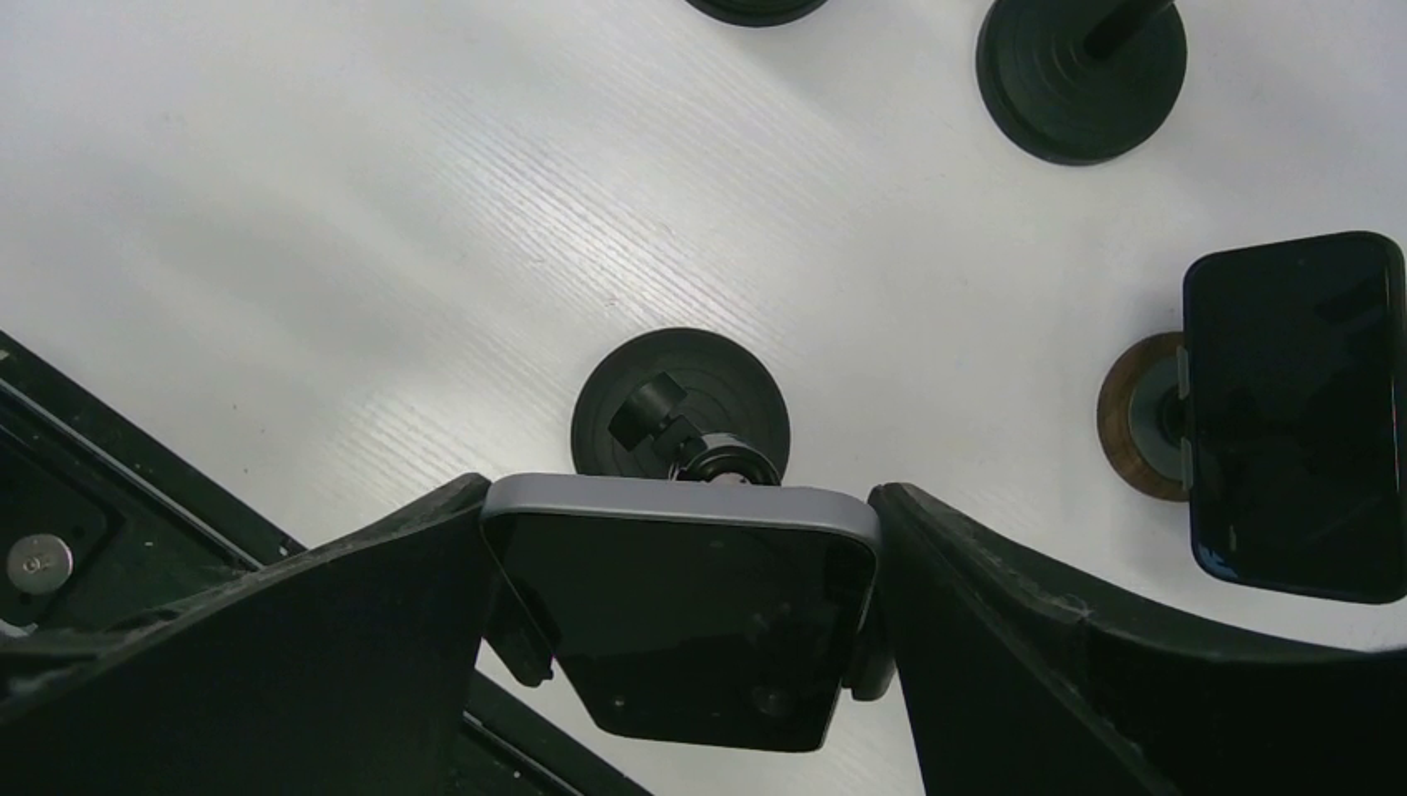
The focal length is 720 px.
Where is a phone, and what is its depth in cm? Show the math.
Position in the image: (1291, 305)
Edge pixels: (1295, 241), (1295, 592)
Size in the image = 592 - 241 = 351 px
True size ≈ 15.0 cm
Depth = focal length * true size / size in the image = 720 * 15.0 / 351 = 30.8 cm
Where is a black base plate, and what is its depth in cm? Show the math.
Position in the image: (1077, 106)
Edge pixels: (979, 82), (1182, 82)
Size in the image = 1182 - 979 = 203 px
True size ≈ 10.9 cm
Depth = focal length * true size / size in the image = 720 * 10.9 / 203 = 38.7 cm
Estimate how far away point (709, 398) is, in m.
0.366
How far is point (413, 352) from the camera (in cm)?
37.0
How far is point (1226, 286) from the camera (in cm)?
32.2
